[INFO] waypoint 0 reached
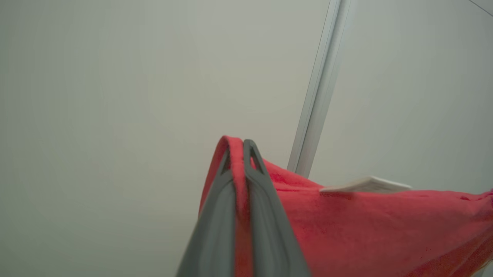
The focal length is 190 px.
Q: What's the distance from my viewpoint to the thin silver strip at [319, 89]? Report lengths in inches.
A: Approximately 19.6 inches.
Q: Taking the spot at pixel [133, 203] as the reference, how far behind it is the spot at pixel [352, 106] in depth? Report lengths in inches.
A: Approximately 4.6 inches.
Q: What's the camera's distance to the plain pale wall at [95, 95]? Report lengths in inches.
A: Approximately 14.8 inches.
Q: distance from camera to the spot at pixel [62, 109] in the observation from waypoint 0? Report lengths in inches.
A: Approximately 13.9 inches.
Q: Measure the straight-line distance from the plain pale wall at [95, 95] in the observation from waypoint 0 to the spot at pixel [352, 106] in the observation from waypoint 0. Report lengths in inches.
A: Approximately 24.4 inches.
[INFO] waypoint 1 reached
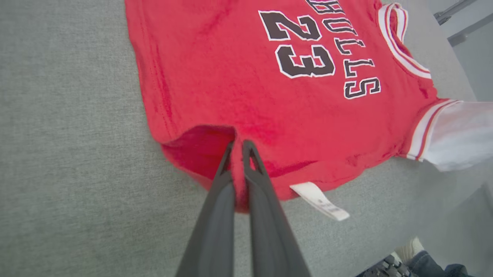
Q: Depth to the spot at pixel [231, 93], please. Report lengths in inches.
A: Approximately 7.4 inches.
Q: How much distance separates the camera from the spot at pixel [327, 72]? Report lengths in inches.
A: Approximately 9.1 inches.
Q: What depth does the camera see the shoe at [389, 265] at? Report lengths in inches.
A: Approximately 8.7 inches.
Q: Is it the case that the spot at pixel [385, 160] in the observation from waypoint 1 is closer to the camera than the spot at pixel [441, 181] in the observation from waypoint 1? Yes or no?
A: Yes.
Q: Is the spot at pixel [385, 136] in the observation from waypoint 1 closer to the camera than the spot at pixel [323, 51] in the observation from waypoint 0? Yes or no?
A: Yes.
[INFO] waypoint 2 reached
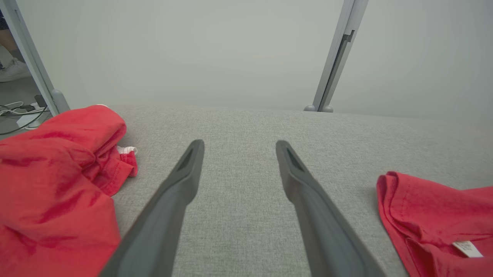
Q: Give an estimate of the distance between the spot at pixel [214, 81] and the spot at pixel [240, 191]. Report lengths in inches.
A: Approximately 20.5 inches.
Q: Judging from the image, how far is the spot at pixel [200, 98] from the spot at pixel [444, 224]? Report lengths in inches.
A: Approximately 26.7 inches.
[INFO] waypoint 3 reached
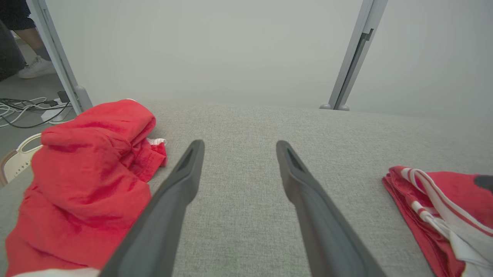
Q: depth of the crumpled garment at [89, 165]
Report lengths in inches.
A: Approximately 6.4 inches.
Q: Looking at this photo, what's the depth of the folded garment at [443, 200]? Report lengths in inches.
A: Approximately 6.7 inches.
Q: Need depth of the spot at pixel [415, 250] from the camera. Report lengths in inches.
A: Approximately 6.8 inches.
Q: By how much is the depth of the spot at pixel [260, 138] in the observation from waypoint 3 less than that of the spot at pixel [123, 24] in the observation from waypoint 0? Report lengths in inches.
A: 2.8 inches.
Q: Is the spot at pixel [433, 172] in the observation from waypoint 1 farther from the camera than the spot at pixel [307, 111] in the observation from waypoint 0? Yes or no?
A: No.
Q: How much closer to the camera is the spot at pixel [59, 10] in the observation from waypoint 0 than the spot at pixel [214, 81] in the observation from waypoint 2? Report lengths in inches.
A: 13.2 inches.
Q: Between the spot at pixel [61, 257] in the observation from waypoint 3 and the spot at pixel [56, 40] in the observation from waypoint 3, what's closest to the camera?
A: The spot at pixel [61, 257] in the observation from waypoint 3.
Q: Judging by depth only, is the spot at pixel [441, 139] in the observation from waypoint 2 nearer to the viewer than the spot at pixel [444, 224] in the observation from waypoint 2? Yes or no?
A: No.
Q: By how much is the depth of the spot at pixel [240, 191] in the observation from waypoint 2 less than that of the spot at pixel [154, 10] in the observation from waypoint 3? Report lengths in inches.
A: 13.8 inches.
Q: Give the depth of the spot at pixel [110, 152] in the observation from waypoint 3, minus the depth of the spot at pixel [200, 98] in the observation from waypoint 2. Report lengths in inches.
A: -20.6 inches.
